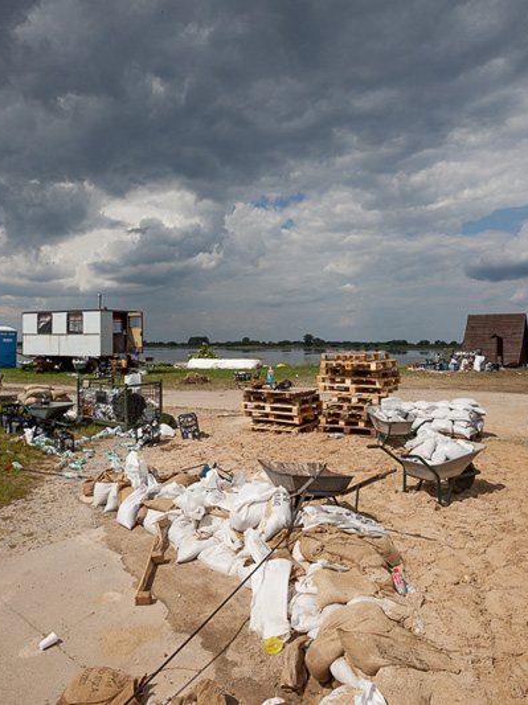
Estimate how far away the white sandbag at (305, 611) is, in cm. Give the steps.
Opposite edges: (305, 593), (305, 633)
Physical size ≈ 32.2 cm
Size in pixels = 633 - 593 = 40 px
Focal length ≈ 490 px
Depth = focal length * physical size / size in pixels = 490 * 32.2 / 40 = 394.5 cm
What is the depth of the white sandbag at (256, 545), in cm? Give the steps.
Opposite edges: (245, 531), (264, 558)
Physical size ≈ 33.7 cm
Size in pixels = sqrt((264 - 245)^2 + (558 - 531)^2) = 33 px
Depth = focal length * physical size / size in pixels = 490 * 33.7 / 33 = 500.4 cm
